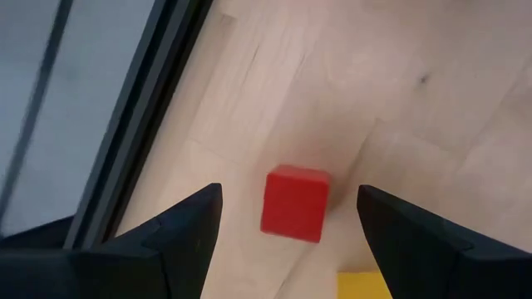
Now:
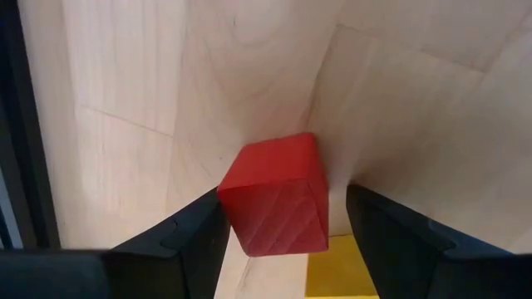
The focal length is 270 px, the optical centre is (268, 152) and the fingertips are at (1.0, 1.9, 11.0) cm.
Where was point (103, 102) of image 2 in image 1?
[209, 139]
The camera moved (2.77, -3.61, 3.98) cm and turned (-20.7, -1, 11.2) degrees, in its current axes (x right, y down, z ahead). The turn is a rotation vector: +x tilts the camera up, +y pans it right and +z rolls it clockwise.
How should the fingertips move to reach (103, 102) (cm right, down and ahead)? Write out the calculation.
In image 1: (209, 139)
Lens distortion: small
With the camera's turn undone = (209, 139) rotated by (20.7, 1, -11.2) degrees = (198, 49)
Shift in x = 198 - 103 = 95 px
Pixels from centre = 198 - 268 = -70 px
Depth = (focal length * move right - pixels from centre * move ahead) / shift = (270 * 2.77 - (-70) * 3.98) / 95 = (747.9 - (-278.6)) / 95 = 1026.5 / 95 = 10.8 cm
Right of the camera = (x - centre x) * depth / focal length = (103 - 268) * 10.8 / 270 = -6.6 cm
Down from the camera = (y - centre y) * depth / focal length = (102 - 152) * 10.8 / 270 = -2.0 cm
Offset = (right, down, depth) - fingertips = (-6.6, -2.0, 10.8) - (1.0, 1.9, 11.0) = (-7.6, -3.9, -0.2) cm
If I closed now, would that point be between the fingertips? no
